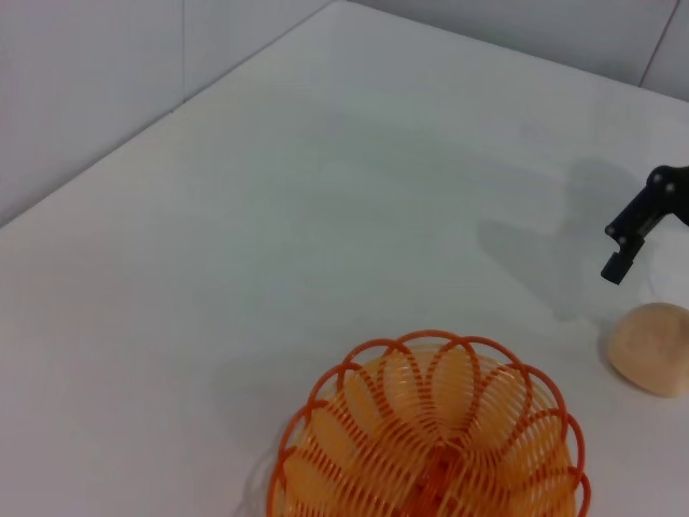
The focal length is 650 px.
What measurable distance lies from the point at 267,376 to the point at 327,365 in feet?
0.123

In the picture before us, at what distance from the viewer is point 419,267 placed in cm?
47.7

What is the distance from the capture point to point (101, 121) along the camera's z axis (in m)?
0.509

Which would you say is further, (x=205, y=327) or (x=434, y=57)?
(x=434, y=57)

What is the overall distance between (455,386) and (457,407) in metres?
0.012

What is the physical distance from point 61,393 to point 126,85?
26.9 cm

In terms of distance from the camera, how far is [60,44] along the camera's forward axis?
0.442m

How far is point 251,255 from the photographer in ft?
1.508

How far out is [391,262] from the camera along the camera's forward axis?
476mm

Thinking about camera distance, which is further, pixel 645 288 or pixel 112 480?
pixel 645 288

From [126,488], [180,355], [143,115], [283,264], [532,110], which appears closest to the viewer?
[126,488]

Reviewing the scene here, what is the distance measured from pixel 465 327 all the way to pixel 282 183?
19.4 cm

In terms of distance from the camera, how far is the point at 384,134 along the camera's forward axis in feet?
2.017

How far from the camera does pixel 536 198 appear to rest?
56.8 cm

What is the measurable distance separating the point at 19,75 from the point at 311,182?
0.222 meters

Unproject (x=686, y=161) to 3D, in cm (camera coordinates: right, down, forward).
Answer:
(34.7, -10.0, 65.8)

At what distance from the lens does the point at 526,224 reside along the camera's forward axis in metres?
0.536

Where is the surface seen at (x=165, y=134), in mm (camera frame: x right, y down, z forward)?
(-147, -109, 562)

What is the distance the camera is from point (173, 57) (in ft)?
1.861

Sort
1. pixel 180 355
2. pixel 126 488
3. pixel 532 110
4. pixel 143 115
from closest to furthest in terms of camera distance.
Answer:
pixel 126 488 < pixel 180 355 < pixel 143 115 < pixel 532 110

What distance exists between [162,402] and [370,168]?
0.289m

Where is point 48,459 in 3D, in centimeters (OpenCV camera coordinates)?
(-14.2, 9.7, 32.5)
